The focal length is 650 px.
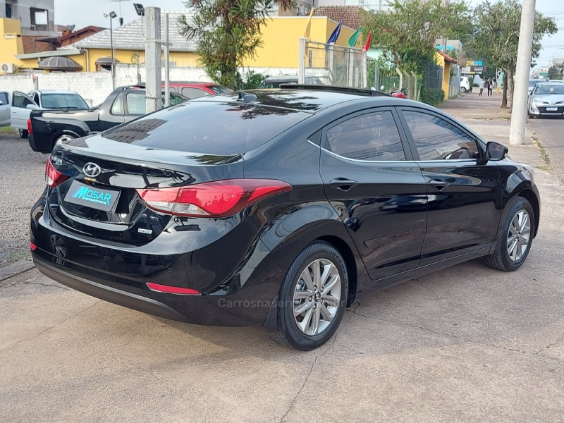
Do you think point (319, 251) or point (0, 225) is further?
point (0, 225)

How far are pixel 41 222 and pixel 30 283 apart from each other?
1401 mm

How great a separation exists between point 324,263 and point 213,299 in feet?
2.77

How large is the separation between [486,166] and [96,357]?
11.5 ft

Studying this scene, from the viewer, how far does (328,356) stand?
4113mm

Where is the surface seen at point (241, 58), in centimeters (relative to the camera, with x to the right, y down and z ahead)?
(-105, -393, 1684)

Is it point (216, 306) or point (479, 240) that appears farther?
point (479, 240)

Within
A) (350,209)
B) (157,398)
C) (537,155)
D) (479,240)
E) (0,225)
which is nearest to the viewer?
(157,398)

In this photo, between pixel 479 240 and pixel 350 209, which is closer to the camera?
pixel 350 209

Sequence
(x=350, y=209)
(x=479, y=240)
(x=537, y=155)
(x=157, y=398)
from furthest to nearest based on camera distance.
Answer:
(x=537, y=155), (x=479, y=240), (x=350, y=209), (x=157, y=398)

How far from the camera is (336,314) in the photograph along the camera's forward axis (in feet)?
14.1

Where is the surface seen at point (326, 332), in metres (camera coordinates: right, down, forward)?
(0.29, 0.78, 4.23)

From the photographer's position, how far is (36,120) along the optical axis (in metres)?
12.6

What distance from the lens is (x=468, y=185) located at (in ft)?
17.4

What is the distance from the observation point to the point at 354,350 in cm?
421

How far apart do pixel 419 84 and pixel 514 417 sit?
31878mm

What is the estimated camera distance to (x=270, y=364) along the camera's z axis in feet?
13.0

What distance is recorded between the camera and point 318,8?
1984 inches

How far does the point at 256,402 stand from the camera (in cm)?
349

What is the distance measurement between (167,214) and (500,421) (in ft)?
6.76

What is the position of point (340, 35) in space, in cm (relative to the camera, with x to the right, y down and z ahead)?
(289, -863, 3206)

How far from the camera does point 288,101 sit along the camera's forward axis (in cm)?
471

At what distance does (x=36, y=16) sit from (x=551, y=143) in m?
55.6
